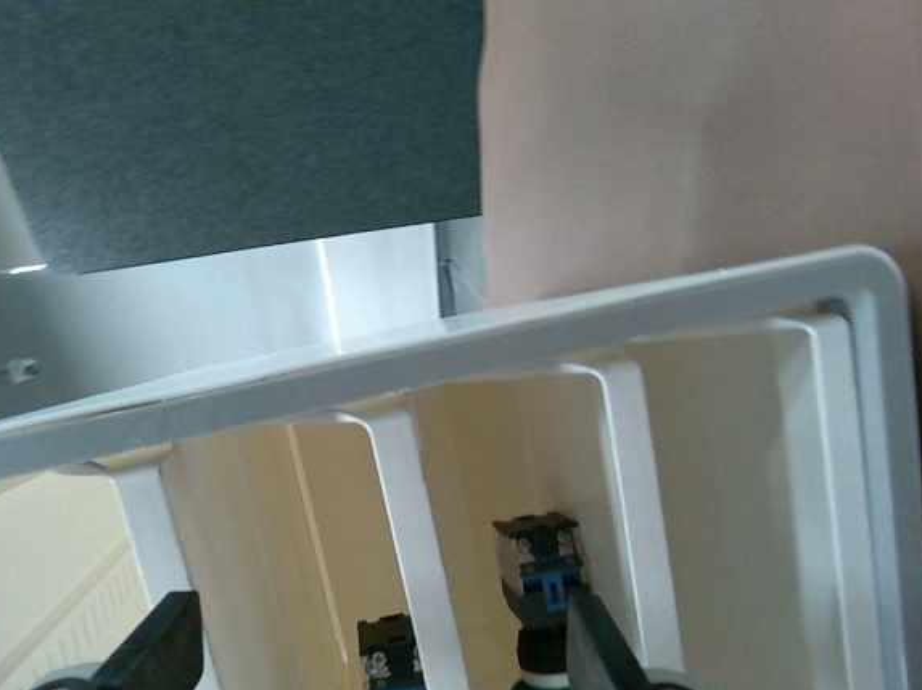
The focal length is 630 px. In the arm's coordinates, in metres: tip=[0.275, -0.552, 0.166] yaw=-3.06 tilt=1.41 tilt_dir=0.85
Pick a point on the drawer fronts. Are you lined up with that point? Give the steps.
Drawer fronts: pixel (404, 533)
Spot straight below the gripper: (893, 505)
Gap right in the picture ≈ -0.020 m
Gap up in the picture ≈ 0.012 m (as if seen from straight overhead; perspective puts the point's pixel below the landing spot)
Picture right, in the arm's axes = (cos(yaw), sin(yaw)) = (cos(-3.06), sin(-3.06)) = (-0.997, -0.082)
Picture up, in the arm's axes = (-sin(yaw), cos(yaw)) = (0.082, -0.997)
Move = gap right · picture right + gap up · picture up = -0.020 · (-0.997, -0.082) + 0.012 · (0.082, -0.997) = (0.021, -0.010) m
Target = tip + move = (0.275, -0.552) + (0.021, -0.010) = (0.296, -0.562) m
Distance to move = √(0.021² + (-0.010)²) = 0.023 m
Lined up (within 0.02 m)? 0.023 ≥ 0.02, so no
